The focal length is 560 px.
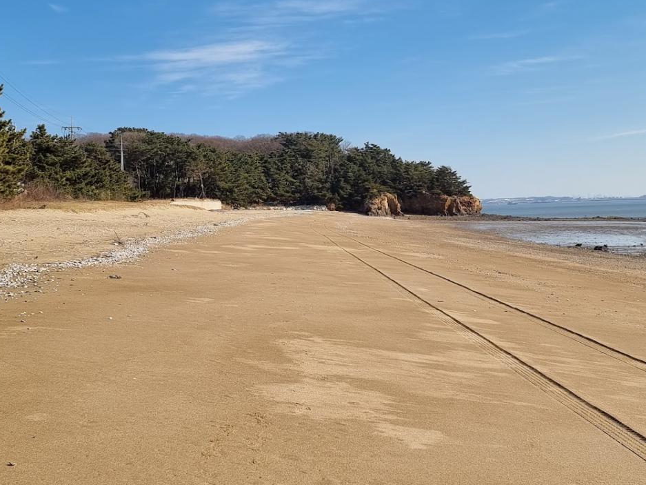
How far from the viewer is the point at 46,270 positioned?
1000 cm

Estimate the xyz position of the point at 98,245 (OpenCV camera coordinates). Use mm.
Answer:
(-6208, 76, 15748)

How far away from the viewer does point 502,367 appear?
598 centimetres

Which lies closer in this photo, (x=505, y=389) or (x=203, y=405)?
(x=203, y=405)

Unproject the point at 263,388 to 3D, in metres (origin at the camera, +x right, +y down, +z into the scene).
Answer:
(-0.51, 1.24, 4.79)

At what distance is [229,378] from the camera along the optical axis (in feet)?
16.4

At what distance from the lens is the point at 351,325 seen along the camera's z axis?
7.60 m

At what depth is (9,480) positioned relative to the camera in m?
2.98

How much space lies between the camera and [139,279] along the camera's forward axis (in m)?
10.0

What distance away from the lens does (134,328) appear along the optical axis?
6.54 m

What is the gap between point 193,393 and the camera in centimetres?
455

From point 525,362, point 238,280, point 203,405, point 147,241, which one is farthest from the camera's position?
point 147,241

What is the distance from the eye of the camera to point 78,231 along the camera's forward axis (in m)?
19.3

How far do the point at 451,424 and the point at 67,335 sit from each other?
157 inches

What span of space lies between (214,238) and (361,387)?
54.9 feet

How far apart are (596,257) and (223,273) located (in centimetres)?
2042

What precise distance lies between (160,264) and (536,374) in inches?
344

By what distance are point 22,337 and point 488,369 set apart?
4.75 metres

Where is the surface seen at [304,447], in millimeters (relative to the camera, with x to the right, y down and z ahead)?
(-120, 1344, 3700)

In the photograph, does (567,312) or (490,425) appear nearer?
(490,425)

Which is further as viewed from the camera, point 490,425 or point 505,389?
point 505,389

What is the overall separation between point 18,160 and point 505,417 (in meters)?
34.2

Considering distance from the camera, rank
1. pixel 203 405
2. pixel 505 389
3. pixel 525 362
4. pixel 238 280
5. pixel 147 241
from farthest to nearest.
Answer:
pixel 147 241 → pixel 238 280 → pixel 525 362 → pixel 505 389 → pixel 203 405
